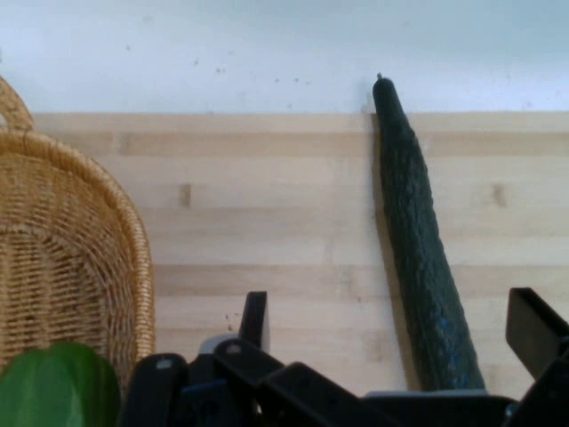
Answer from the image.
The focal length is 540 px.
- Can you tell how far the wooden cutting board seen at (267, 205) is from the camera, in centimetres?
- Close to 43.3 cm.
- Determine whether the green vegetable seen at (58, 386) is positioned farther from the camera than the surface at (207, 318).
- no
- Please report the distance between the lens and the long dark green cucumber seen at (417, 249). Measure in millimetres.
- Close to 386 mm.
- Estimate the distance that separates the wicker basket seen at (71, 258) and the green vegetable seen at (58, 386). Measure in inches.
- That's roughly 4.8 in.
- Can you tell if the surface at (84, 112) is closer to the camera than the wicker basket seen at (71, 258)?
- no
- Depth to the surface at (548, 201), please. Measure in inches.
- 17.0 in.
